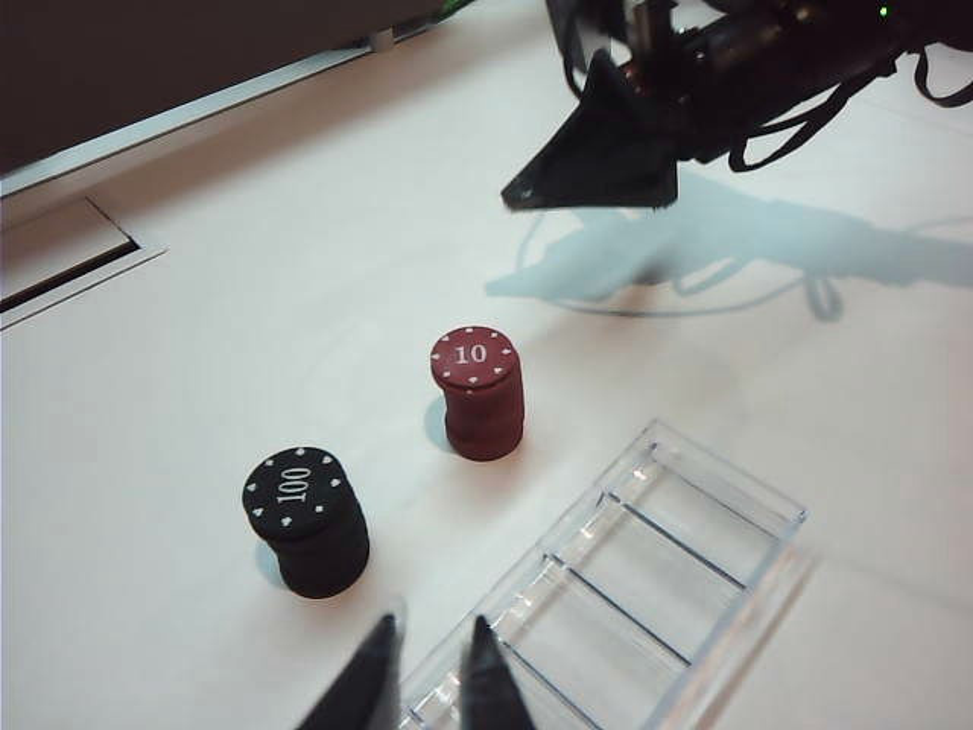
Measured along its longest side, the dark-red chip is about 7cm.
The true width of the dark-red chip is 4cm.
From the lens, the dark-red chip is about 32cm away.
